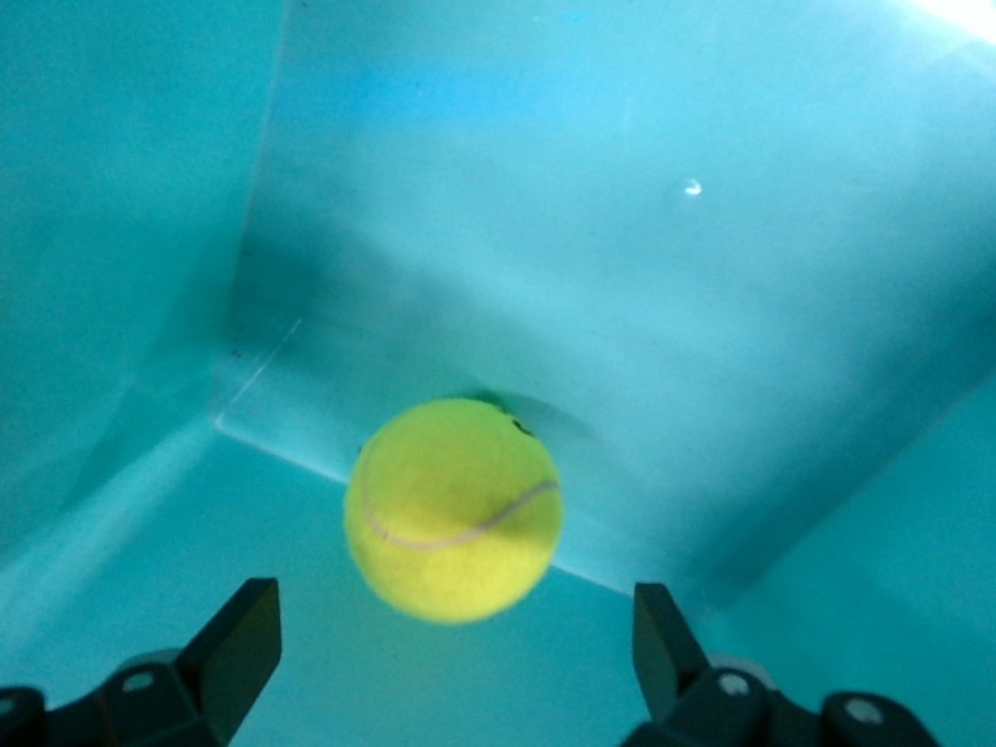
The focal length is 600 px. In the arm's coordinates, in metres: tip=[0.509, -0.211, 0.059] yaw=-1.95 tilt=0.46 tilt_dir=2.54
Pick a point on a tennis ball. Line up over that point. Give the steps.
Tennis ball: pixel (453, 508)
Spot straight below the gripper: (466, 570)
Offset right in the picture ≈ -0.004 m
Offset up in the picture ≈ 0.017 m
Picture right, in the arm's axes = (cos(yaw), sin(yaw)) = (cos(-1.95), sin(-1.95)) = (-0.370, -0.929)
Picture up, in the arm's axes = (-sin(yaw), cos(yaw)) = (0.929, -0.370)
Move = offset right × picture right + offset up × picture up = -0.004 × (-0.370, -0.929) + 0.017 × (0.929, -0.370) = (0.017, -0.003) m
New position = tip + move = (0.509, -0.211) + (0.017, -0.003) = (0.526, -0.214) m
Length of the move = √(0.017² + (-0.003)²) = 0.017 m
Lined up to begin with (within 0.02 m)? 0.017 < 0.02, so yes
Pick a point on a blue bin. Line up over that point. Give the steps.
Blue bin: pixel (154, 235)
Spot straight below the gripper: (466, 570)
Offset right in the picture ≈ -0.074 m
Offset up in the picture ≈ 0.091 m
Picture right, in the arm's axes = (cos(yaw), sin(yaw)) = (cos(-1.95), sin(-1.95)) = (-0.370, -0.929)
Picture up, in the arm's axes = (-sin(yaw), cos(yaw)) = (0.929, -0.370)
Move = offset right × picture right + offset up × picture up = -0.074 × (-0.370, -0.929) + 0.091 × (0.929, -0.370) = (0.112, 0.035) m
New position = tip + move = (0.509, -0.211) + (0.112, 0.035) = (0.621, -0.176) m
Length of the move = √(0.112² + 0.035²) = 0.117 m
Lined up to begin with (within 0.02 m)? 0.117 ≥ 0.02, so no
